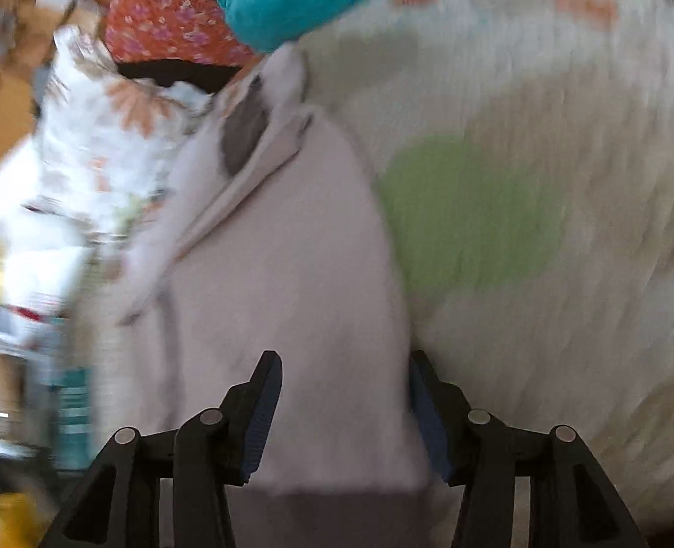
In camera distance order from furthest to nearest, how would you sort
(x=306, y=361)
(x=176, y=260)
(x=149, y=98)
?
(x=149, y=98)
(x=176, y=260)
(x=306, y=361)

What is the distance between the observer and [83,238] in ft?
2.148

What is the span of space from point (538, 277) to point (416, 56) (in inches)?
6.20

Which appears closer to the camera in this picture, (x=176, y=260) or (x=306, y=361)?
(x=306, y=361)

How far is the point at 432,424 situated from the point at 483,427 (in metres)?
0.017

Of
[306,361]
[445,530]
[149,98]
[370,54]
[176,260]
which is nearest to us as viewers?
[445,530]

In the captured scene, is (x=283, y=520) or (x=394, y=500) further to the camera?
(x=283, y=520)

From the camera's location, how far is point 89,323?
25.02 inches

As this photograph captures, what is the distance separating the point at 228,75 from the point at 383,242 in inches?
21.05

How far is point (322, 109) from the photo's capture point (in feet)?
0.657

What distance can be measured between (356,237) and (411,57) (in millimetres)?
130

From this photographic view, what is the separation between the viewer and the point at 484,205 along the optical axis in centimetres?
10.4

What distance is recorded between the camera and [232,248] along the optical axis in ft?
0.722

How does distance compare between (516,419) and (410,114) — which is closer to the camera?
(516,419)

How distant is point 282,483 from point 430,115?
0.660ft

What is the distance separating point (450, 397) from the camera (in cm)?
8.3

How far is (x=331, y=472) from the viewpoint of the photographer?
114mm

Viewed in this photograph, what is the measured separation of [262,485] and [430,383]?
4.64 inches

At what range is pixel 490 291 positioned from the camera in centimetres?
9.5

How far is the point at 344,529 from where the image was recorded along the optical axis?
0.100 m

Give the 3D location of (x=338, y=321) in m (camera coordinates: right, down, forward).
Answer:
(0.001, 0.021, 0.135)

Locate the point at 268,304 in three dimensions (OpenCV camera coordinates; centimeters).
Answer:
(-3.9, 1.7, 17.1)

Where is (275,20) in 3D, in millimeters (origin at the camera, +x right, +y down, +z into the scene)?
(-74, -300, 263)
